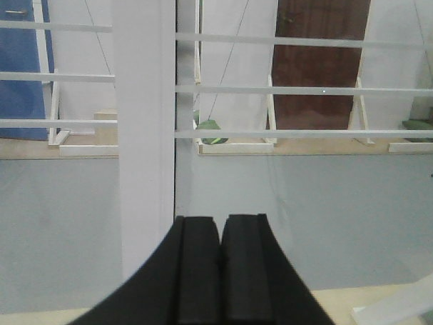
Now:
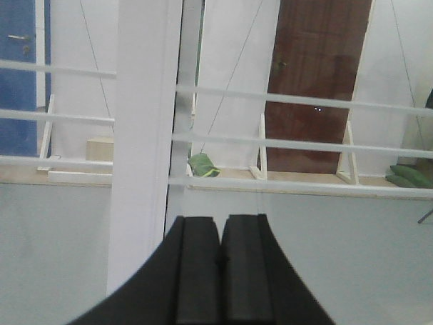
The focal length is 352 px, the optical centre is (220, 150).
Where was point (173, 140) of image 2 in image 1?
[177, 92]
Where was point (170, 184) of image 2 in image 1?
[176, 140]
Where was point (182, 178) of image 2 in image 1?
[190, 132]
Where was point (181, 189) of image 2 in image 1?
[189, 144]
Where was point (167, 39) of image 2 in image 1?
out of view
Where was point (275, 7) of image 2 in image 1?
out of view
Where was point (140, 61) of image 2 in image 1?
[137, 8]
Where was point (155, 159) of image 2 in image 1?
[161, 114]
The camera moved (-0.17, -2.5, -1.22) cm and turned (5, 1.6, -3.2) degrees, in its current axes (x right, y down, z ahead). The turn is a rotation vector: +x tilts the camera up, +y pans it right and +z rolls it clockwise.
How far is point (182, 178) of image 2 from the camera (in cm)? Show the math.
Match in image 1: (190, 132)
Lens distortion: small
Without the rotation = (190, 132) rotated by (-5, -1.6, 3.2) degrees = (180, 161)
Disparity in y = 161 - 178 = -17 px
Pixels from centre = 161 - 150 = 11 px
Depth = (focal length · move down - pixels from centre · move ahead) / disparity = (352 · (-2.5) - 11 · (-1.22)) / (-17) = (-880 - (-13.42)) / (-17) = -866.58 / (-17) = 51.0 cm
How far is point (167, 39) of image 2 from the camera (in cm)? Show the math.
Match in image 1: out of view, so can't triangulate
Depth by eye ≈ 45.3 cm
